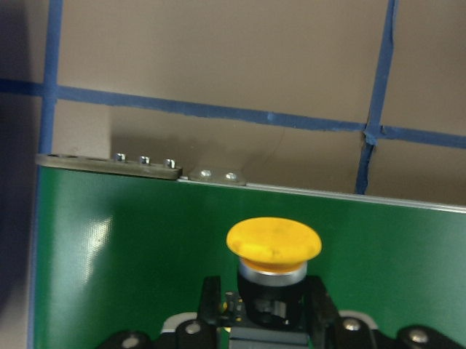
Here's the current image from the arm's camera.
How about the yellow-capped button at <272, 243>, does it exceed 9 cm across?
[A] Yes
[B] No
[B] No
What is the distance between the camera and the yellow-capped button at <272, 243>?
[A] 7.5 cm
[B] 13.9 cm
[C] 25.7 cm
[B] 13.9 cm
